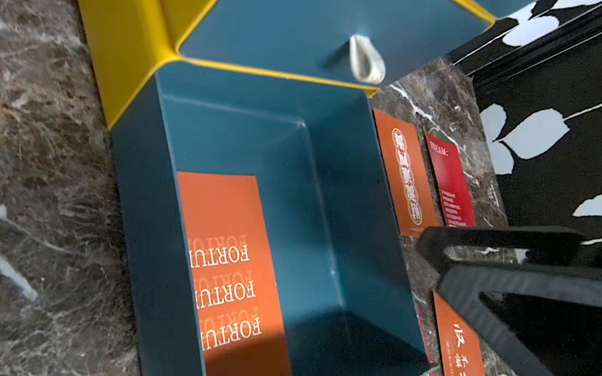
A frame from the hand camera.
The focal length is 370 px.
Question: From where this photo was taken, how far away is the point at 115,167?
Answer: about 7.4 inches

Question: camera distance: the point at 368,180 less than the point at 189,291? True or false?
Answer: false

Question: Is the point at 106,347 in front of the point at 432,115, as seen from the camera? True or false?
Answer: true

Question: Depth estimate for the point at 508,297, please.
Answer: about 6.7 inches

Question: How far is the point at 167,190 from me, looking through this camera?
Answer: about 6.0 inches

Question: What's the straight distance from the point at 115,167 over to the point at 189,291?
Answer: about 3.5 inches

